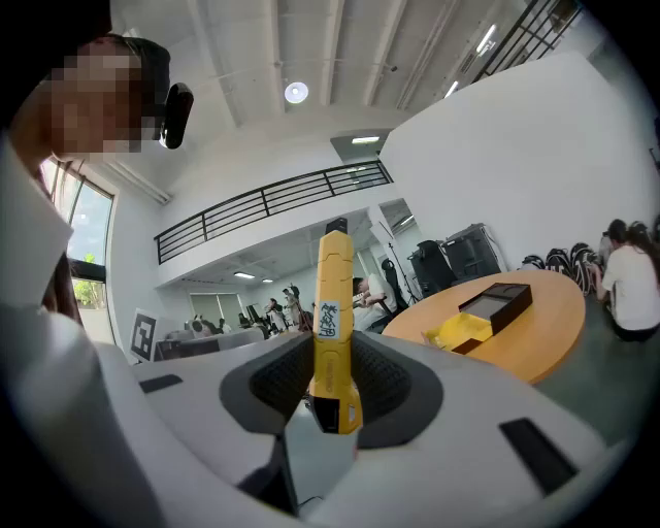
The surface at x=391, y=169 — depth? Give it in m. approximately 3.57 m
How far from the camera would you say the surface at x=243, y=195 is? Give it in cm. approximately 328 cm
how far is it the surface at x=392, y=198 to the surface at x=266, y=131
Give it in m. approximately 4.13 m
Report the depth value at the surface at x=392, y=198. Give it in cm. approximately 357 cm
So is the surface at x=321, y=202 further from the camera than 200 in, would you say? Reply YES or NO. NO
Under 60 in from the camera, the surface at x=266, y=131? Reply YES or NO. NO
